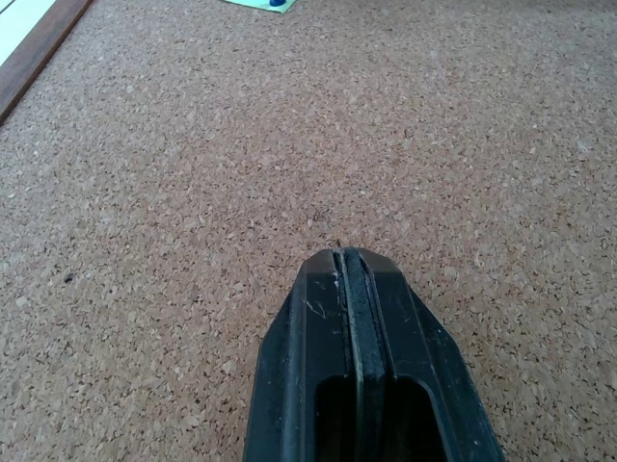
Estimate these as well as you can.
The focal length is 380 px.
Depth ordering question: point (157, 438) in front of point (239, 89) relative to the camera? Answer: yes
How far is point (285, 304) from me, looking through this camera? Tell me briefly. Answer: It's roughly 9.1cm from the lens.
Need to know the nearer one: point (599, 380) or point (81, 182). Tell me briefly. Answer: Point (599, 380) is nearer.
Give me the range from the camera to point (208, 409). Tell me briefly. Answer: 9.1cm or so.
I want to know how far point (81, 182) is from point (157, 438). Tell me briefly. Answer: 9.1cm or so.
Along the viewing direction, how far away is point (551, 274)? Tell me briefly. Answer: The depth is 10.6cm.
